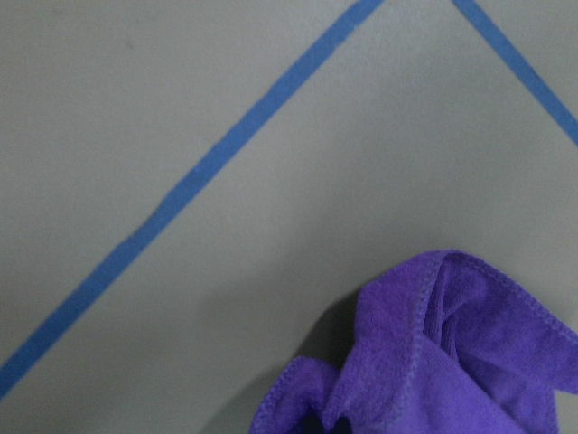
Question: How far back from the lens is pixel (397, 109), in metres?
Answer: It's about 0.213 m away.

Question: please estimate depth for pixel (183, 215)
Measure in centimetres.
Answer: 19.5 cm or so.

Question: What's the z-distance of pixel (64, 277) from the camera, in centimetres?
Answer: It's 18.7 cm away.

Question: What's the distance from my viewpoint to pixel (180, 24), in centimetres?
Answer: It's 19.4 cm away.

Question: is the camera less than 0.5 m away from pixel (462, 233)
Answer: yes

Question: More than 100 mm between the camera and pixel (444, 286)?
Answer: yes

